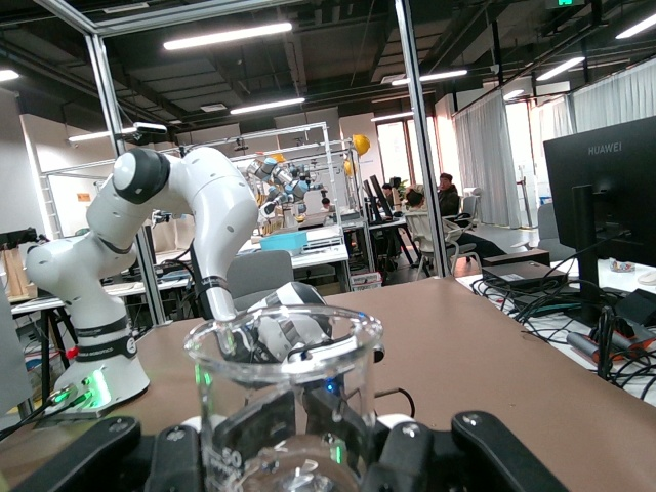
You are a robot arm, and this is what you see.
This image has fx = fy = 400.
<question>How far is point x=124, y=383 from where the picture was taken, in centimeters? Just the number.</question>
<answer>91.3</answer>
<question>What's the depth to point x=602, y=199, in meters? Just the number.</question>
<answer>0.925</answer>
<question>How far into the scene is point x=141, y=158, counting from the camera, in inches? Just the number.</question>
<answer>28.2</answer>
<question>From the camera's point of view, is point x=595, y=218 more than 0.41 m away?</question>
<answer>Yes</answer>
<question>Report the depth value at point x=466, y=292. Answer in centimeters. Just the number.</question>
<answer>132.3</answer>
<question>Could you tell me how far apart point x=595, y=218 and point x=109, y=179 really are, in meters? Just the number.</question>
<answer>1.119</answer>
